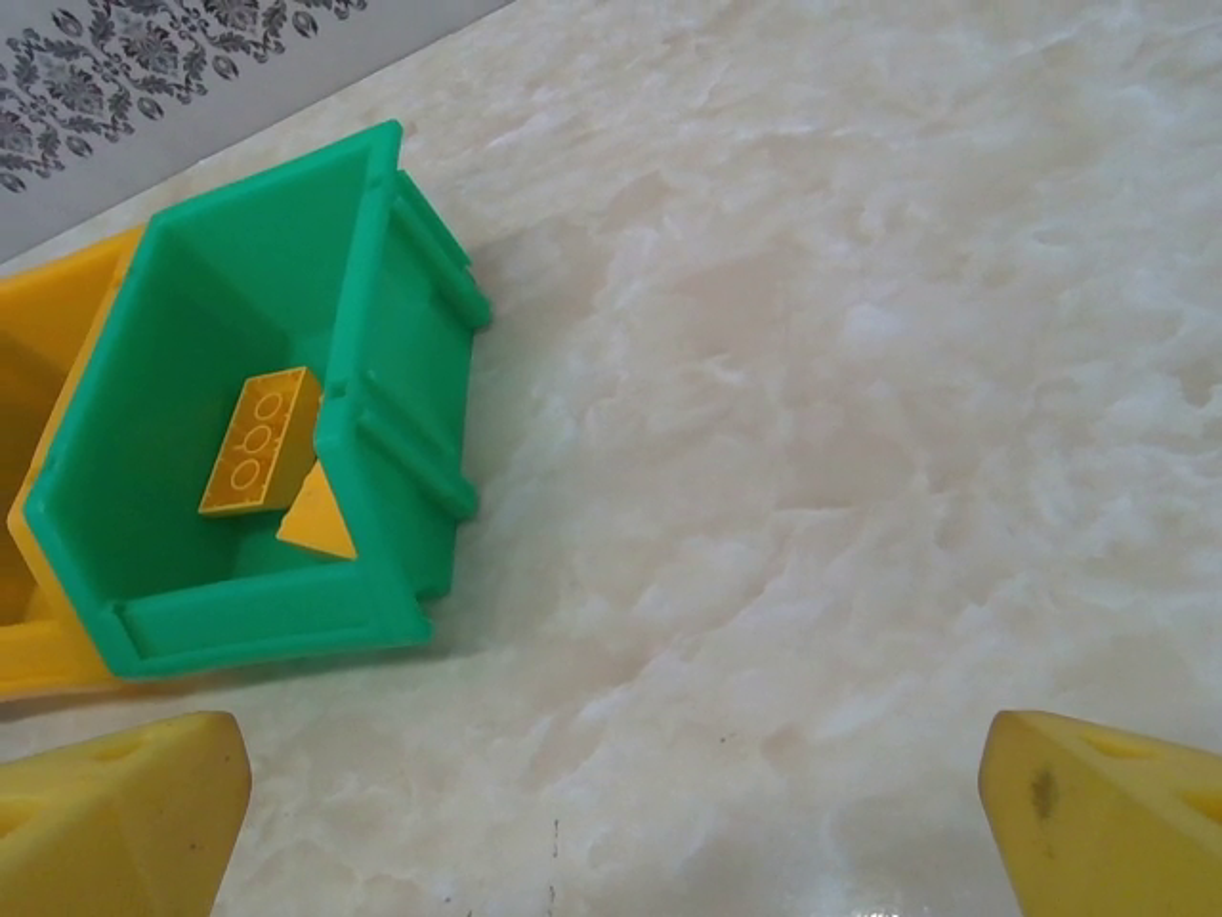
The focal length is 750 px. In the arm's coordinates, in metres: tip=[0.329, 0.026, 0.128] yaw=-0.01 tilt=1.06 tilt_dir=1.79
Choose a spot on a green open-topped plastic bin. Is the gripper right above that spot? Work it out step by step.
Green open-topped plastic bin: at (319, 266)
Where the gripper would land: (793, 844)
Error right in the picture: about -0.161 m
Error up in the picture: about 0.223 m
Picture right, in the arm's axes = (cos(yaw), sin(yaw)) = (cos(-0.01), sin(-0.01)) = (1.000, -0.010)
Picture up, in the arm's axes = (-sin(yaw), cos(yaw)) = (0.010, 1.000)
Move = error right * picture right + error up * picture up = -0.161 * (1.000, -0.010) + 0.223 * (0.010, 1.000) = (-0.159, 0.225) m
New position = tip + move = (0.329, 0.026) + (-0.159, 0.225) = (0.170, 0.251) m
Length of the move = sqrt((-0.159)^2 + 0.225^2) = 0.276 m
Lined up (within 0.02 m)? 0.276 >= 0.02, so no
